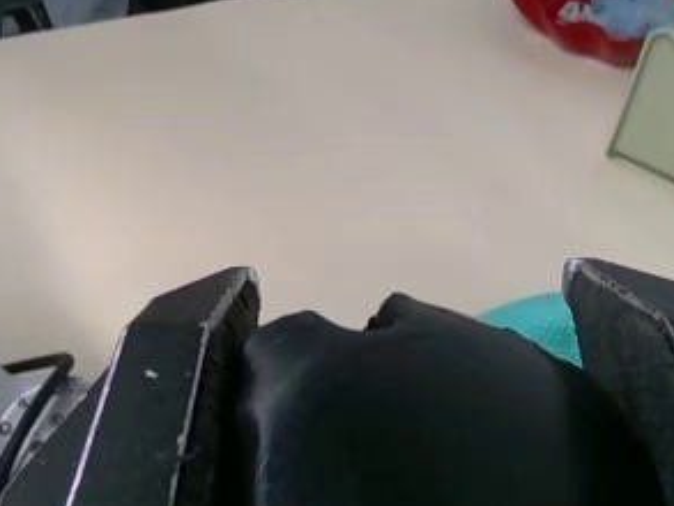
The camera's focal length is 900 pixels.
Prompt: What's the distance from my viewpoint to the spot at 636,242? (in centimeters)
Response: 57

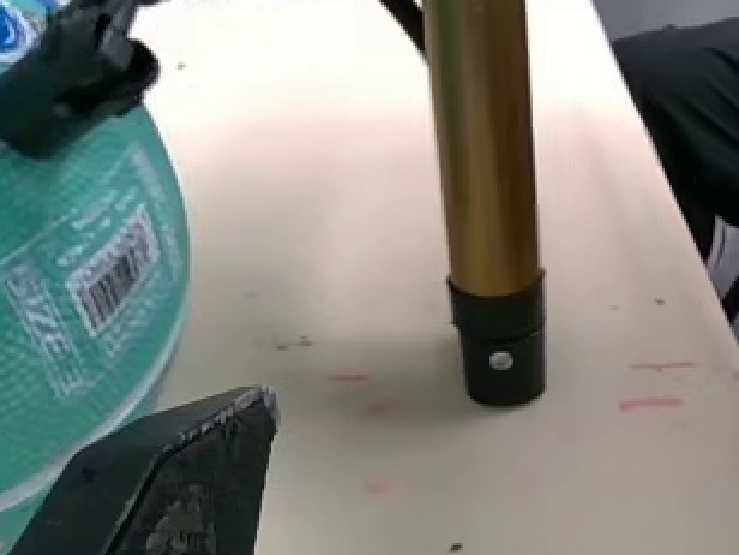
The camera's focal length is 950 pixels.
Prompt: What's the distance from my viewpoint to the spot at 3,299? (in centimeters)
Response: 19

